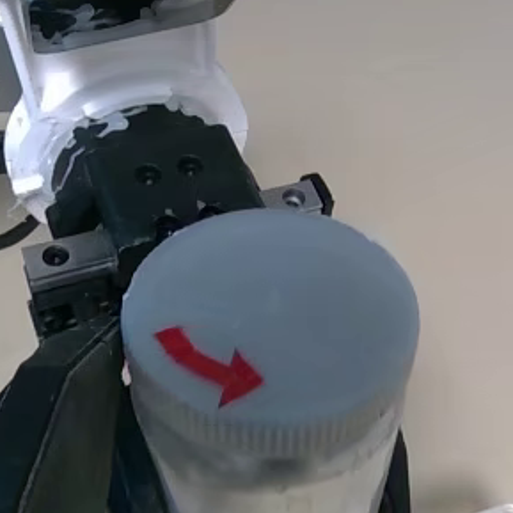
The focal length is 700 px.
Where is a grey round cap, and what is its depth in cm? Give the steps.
Pixel: (272, 322)
Opposite edges: (122, 310), (414, 354)
Span in pixels = √((414 - 122)² + (354 - 310)²) = 295 px
Actual span ≈ 4.8 cm
Distance from the camera = focal length × actual span / span in pixels = 700 × 4.8 / 295 = 11.4 cm
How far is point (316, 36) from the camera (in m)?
0.604
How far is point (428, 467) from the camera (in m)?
0.324
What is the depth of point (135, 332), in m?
0.113
